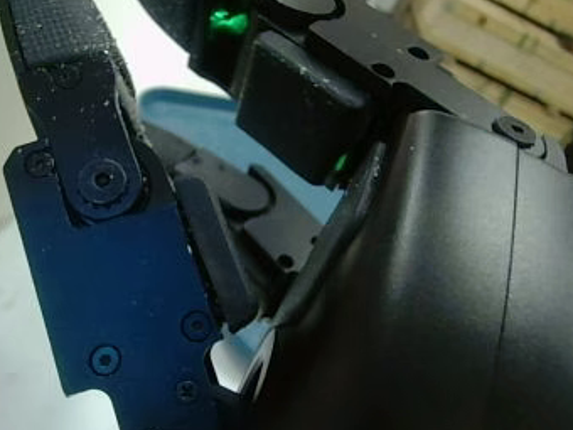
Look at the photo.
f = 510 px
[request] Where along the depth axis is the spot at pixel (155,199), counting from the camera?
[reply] Roughly 0.074 metres.
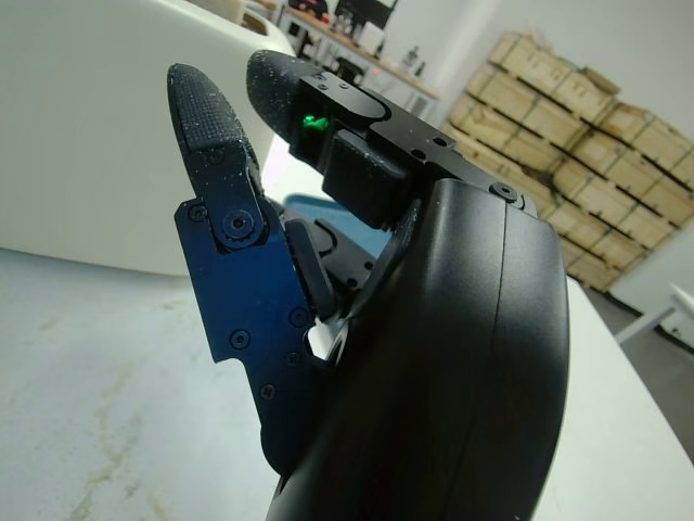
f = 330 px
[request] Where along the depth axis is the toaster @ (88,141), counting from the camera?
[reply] Roughly 0.158 metres.
